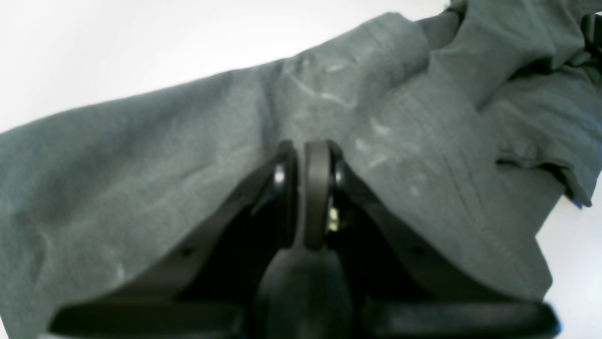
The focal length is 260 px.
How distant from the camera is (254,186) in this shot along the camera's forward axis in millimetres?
90

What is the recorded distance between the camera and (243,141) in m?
0.129

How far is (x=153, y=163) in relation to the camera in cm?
12.3

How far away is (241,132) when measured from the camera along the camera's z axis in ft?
0.426

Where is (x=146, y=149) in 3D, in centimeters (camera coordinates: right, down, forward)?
(-7.8, -1.1, 12.4)

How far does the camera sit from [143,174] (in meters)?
0.122

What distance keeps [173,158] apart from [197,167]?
0.50 inches

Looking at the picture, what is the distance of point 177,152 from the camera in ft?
0.413

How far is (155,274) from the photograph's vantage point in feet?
0.181

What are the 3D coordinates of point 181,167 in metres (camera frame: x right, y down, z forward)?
(-0.061, -0.002, 0.124)

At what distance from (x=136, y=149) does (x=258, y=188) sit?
7.6 centimetres

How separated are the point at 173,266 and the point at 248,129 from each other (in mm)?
85

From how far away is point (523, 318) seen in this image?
1.60 inches

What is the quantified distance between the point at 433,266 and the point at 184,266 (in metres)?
0.057

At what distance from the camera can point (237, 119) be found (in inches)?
5.17

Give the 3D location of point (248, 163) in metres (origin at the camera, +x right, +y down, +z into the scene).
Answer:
(-0.028, -0.004, 0.125)
